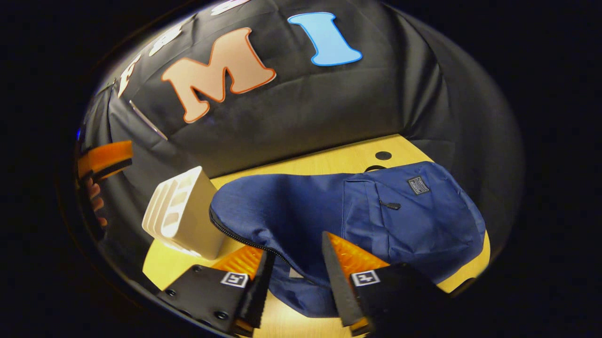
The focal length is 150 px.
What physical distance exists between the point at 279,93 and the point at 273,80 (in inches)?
1.93

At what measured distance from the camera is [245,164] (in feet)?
1.902

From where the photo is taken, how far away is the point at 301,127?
458 millimetres

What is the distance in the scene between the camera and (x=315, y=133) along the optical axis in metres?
0.474

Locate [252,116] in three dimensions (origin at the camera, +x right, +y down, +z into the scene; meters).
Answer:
(-0.159, -0.209, 0.432)

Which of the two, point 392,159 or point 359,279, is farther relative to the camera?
point 392,159

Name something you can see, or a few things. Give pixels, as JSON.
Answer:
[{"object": "navy-blue schoolbag", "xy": [376, 211]}, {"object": "white bookshelf", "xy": [188, 211]}]

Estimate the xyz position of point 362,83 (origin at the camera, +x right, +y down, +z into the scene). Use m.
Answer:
(0.186, -0.310, 0.349)

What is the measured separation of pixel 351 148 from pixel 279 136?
0.853 feet

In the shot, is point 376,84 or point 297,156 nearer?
point 376,84

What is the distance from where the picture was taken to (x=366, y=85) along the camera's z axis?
13.94 inches

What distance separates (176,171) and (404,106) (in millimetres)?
1023

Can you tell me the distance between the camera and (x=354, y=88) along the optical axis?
361mm

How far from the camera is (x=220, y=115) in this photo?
1.425 feet

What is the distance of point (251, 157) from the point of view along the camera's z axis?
1.820ft

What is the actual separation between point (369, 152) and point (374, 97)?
0.218 m

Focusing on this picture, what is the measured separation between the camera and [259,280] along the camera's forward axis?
62 mm

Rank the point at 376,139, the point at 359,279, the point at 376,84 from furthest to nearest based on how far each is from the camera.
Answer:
the point at 376,139 → the point at 376,84 → the point at 359,279
